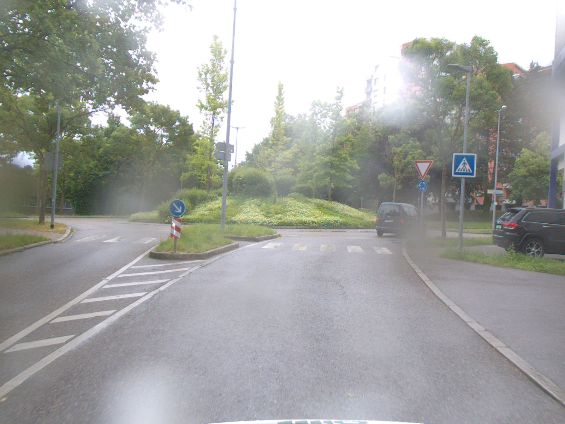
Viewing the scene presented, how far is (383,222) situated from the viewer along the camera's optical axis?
30606mm

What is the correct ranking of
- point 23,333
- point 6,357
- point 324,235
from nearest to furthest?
point 6,357 < point 23,333 < point 324,235

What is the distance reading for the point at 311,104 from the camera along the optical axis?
48.7 m

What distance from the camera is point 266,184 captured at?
4124cm

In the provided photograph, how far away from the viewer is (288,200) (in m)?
40.8

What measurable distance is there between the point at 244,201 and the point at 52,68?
2648 cm

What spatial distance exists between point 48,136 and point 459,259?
19.7 metres

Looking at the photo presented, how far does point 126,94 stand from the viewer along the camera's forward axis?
1598 cm

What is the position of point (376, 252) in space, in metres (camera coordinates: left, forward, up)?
(-3.34, 20.17, -1.36)

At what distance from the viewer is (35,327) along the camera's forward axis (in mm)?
7203

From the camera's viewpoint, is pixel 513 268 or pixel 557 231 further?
pixel 557 231

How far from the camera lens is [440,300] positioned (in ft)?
32.7

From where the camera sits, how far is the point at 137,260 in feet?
48.7

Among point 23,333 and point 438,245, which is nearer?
point 23,333

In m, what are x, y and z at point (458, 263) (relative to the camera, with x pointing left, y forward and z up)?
(-5.29, 17.05, -1.46)

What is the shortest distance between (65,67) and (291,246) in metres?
10.2

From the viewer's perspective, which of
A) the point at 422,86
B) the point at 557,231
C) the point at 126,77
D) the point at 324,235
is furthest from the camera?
the point at 324,235

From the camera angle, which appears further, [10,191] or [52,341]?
[10,191]

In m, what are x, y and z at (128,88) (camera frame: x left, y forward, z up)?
(4.10, 15.21, 3.12)

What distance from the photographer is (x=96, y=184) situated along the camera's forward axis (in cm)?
6294

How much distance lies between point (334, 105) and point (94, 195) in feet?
107

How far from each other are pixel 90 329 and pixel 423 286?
711 centimetres

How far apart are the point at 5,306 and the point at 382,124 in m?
20.4
